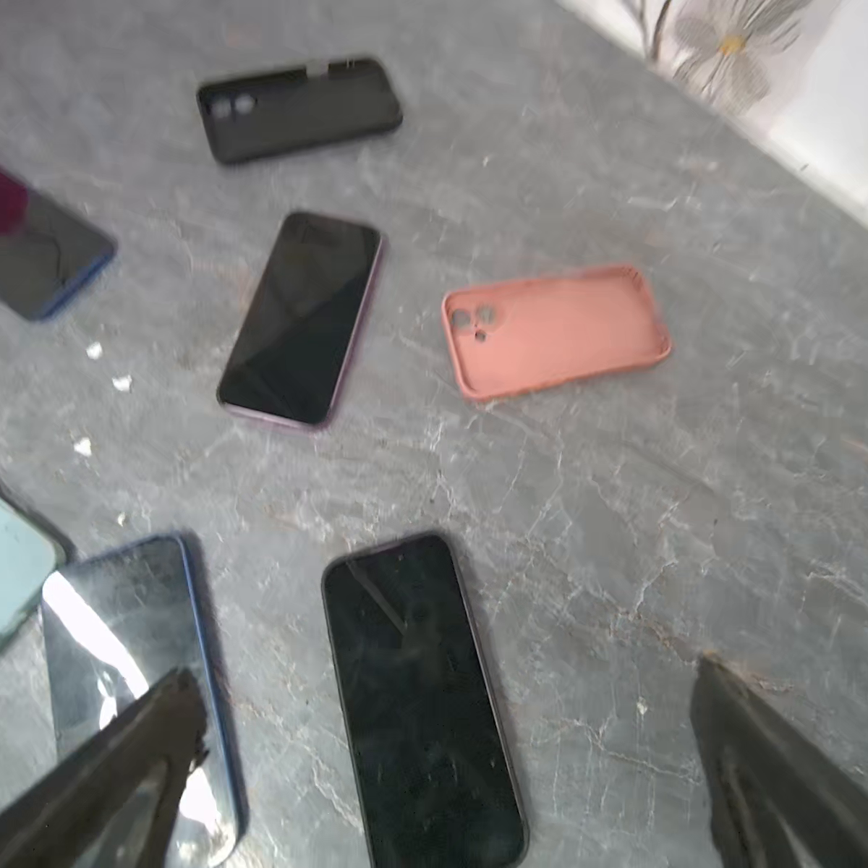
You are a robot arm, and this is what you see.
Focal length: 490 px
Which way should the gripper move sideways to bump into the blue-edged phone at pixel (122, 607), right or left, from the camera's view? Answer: Left
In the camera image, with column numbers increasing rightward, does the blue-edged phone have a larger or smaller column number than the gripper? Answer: Smaller
